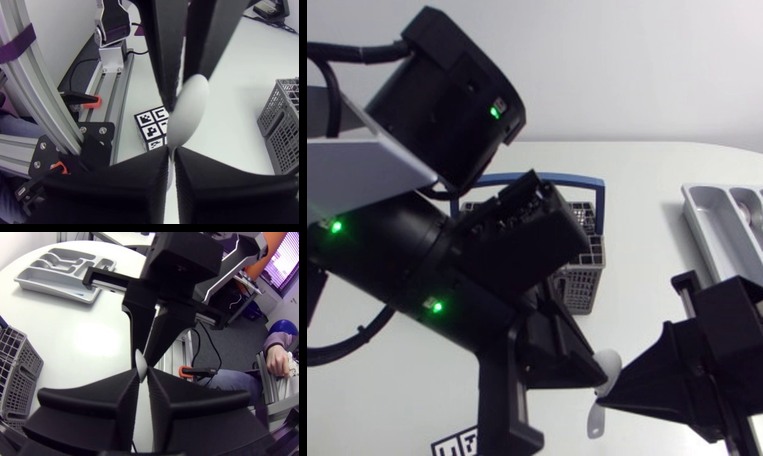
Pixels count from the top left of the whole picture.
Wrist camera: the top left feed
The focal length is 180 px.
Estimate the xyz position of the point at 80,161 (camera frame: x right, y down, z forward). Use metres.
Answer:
(-0.093, 0.066, 0.219)

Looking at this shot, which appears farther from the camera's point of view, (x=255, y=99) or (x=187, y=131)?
(x=255, y=99)

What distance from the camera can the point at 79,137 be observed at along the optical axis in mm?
224

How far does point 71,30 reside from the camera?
6.116ft

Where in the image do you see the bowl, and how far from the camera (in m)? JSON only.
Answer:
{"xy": [190, 100], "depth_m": 0.076}

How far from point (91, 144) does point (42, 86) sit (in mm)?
119

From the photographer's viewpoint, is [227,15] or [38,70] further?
[38,70]

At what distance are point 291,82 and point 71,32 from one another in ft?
7.34

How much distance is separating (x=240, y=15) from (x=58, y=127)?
0.631ft

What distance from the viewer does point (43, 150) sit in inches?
11.19

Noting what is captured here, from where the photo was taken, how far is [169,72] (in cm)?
7.4

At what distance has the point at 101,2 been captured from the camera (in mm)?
344

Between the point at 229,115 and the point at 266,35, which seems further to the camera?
the point at 266,35

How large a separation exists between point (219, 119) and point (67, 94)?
320 mm

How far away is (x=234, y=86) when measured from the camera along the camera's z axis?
1.380 ft

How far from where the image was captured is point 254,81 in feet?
1.42

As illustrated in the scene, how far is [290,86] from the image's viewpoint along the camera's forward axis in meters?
0.25

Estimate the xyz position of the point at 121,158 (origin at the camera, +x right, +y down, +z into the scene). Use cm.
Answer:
(-5.3, 8.5, 31.8)
